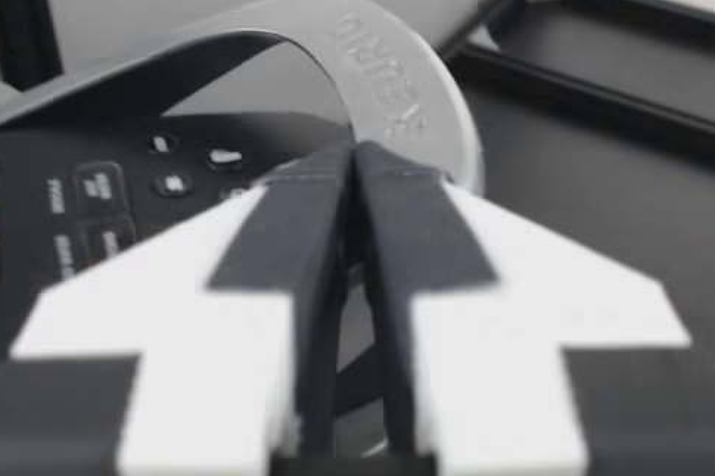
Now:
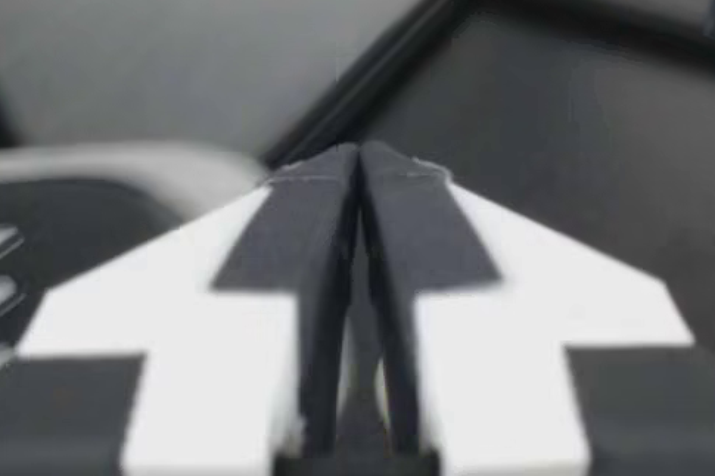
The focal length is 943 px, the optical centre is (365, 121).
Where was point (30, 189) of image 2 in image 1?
[261, 124]
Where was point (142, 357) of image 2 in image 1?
on the gripper
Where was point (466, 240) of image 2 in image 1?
on the gripper
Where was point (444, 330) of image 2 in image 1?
on the gripper
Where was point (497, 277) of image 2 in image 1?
on the gripper
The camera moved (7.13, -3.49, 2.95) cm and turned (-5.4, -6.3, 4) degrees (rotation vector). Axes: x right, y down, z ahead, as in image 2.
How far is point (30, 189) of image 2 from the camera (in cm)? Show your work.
Match in image 1: (261, 124)
Lens distortion: small
Without the rotation = (261, 124) rotated by (5.4, 6.3, -4) degrees = (362, 39)
Disparity in x = 362 - 30 = 332 px
Pixels from centre = 362 - 365 = -3 px
Depth = (focal length * move right - pixels from centre * move ahead) / disparity = (943 * 7.13 - (-3) * 2.95) / 332 = (6723.59 - (-8.85)) / 332 = 6732.44 / 332 = 20.3 cm
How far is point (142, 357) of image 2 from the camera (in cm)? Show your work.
Match in image 1: it moves with the camera, so can't triangulate
Depth by eye ≈ 6.1 cm
